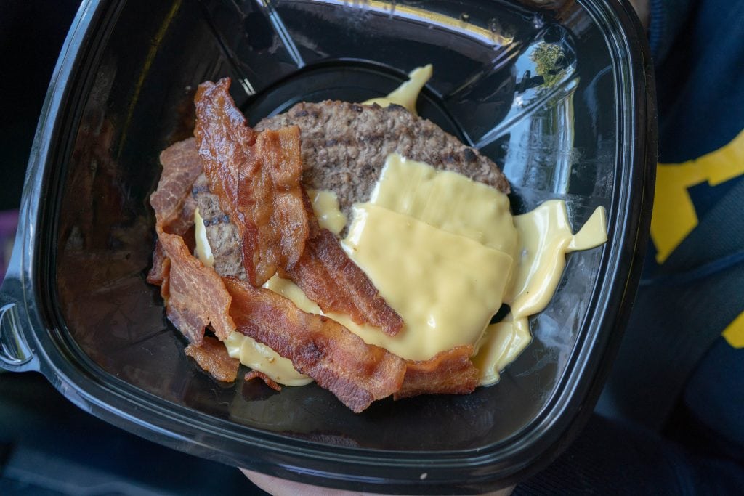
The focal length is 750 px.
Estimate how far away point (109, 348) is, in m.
0.226
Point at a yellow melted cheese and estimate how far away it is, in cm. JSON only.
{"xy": [440, 268], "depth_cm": 23.6}
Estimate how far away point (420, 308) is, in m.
0.233
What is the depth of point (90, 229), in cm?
23.8
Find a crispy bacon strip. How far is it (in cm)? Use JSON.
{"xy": [253, 181], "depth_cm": 23.5}
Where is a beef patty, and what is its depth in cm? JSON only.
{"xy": [349, 160], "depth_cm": 24.7}
